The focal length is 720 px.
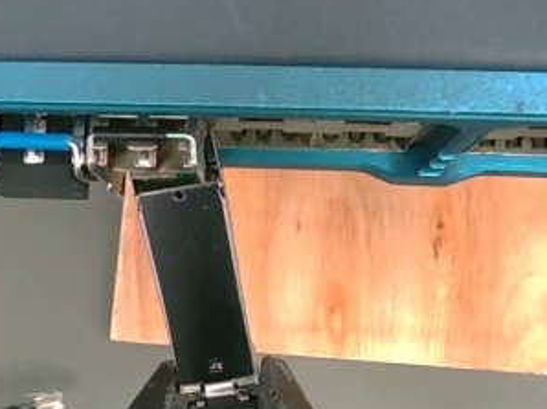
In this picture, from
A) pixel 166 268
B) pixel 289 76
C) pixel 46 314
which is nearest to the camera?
pixel 289 76

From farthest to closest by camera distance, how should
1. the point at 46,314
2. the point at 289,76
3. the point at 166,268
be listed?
1. the point at 46,314
2. the point at 166,268
3. the point at 289,76

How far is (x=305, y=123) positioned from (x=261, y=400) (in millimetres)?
47

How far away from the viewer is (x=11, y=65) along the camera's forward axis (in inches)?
3.27

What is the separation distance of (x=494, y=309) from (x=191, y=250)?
0.288 meters

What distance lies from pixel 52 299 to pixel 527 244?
0.248 metres

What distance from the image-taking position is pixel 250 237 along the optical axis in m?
0.371

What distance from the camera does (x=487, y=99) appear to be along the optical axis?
0.083 meters

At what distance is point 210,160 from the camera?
0.351 ft

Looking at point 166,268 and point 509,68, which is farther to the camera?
point 166,268

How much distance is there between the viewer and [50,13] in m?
0.084

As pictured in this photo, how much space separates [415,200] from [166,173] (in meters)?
0.291

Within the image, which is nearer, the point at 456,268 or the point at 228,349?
the point at 228,349

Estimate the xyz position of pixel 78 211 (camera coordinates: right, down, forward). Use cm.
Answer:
(-10.5, 0.4, 37.9)

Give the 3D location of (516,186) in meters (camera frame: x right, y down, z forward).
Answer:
(0.125, -0.008, 0.382)

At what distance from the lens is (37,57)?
8.3cm

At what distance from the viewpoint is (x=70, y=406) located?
14.07 inches

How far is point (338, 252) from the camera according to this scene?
371mm

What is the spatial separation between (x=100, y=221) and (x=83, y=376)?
8.3cm

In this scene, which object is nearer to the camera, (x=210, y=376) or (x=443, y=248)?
(x=210, y=376)

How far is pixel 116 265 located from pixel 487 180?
198 mm

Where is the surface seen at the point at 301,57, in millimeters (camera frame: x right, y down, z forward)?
(3, -16, 83)

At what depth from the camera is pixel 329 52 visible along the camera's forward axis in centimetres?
8.3
